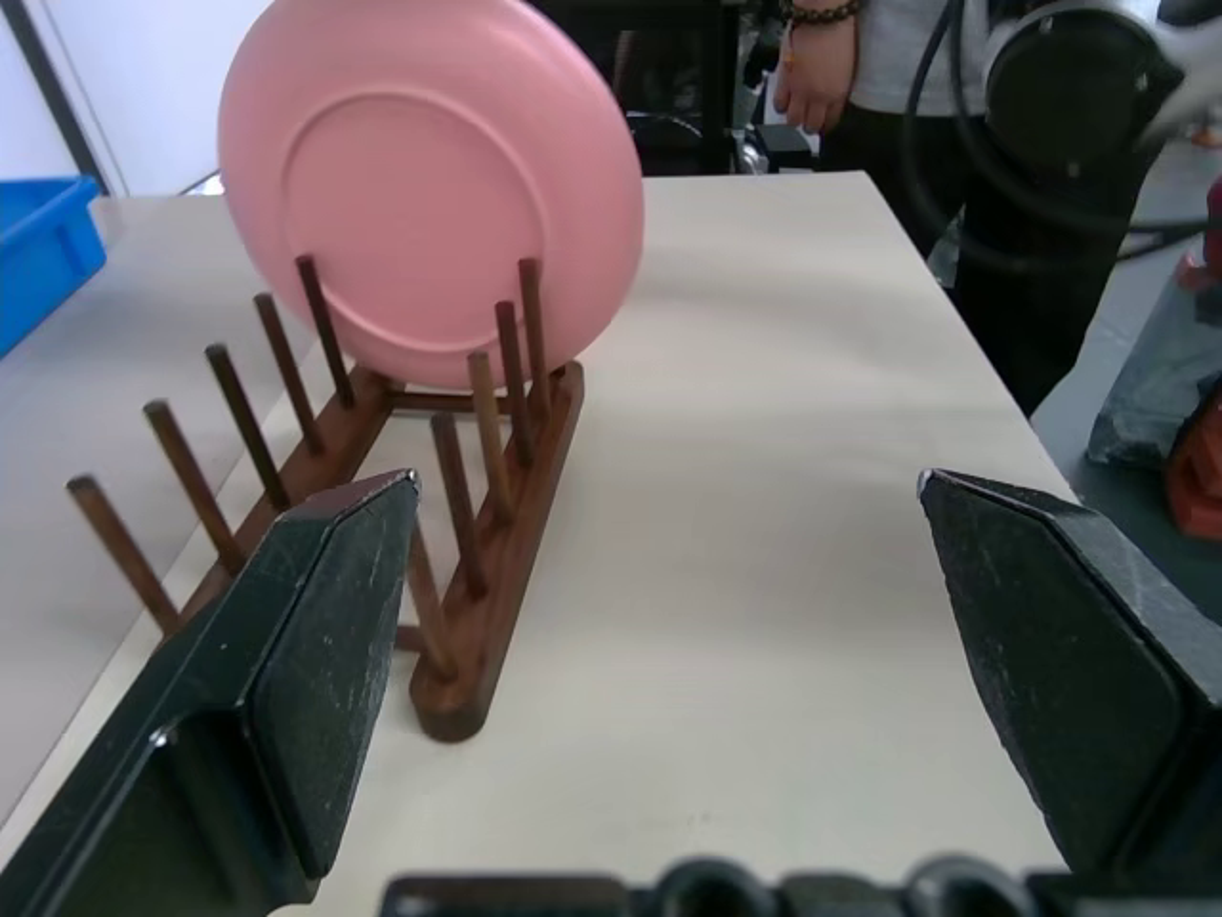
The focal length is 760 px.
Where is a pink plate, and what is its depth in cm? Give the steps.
Pixel: (430, 182)
Edge pixels: (228, 193), (642, 193)
Span in pixels = 642 - 228 = 414 px
True span ≈ 18.1 cm
Distance = focal length · true span / span in pixels = 760 · 18.1 / 414 = 33.2 cm
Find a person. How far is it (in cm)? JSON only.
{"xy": [841, 46], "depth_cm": 78.0}
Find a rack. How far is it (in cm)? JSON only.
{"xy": [501, 574], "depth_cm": 29.0}
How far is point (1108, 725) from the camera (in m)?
0.067
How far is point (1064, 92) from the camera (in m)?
0.277
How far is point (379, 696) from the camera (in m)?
0.087
